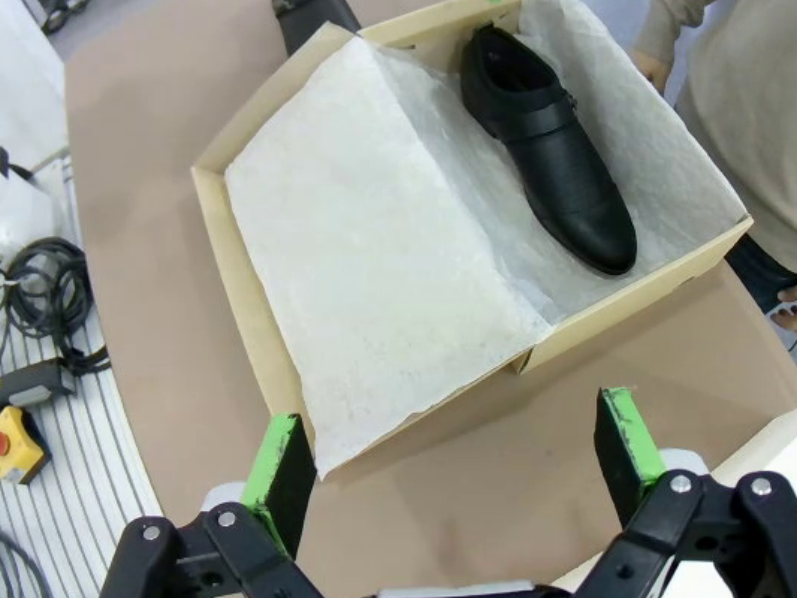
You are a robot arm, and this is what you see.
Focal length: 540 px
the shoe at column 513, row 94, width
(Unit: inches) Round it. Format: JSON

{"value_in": 3}

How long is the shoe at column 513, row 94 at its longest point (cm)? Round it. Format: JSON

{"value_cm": 27}

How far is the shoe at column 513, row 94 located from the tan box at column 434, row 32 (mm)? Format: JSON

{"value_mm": 117}

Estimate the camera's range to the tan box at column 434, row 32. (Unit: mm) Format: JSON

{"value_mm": 505}

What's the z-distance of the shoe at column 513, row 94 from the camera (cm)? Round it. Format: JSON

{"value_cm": 46}

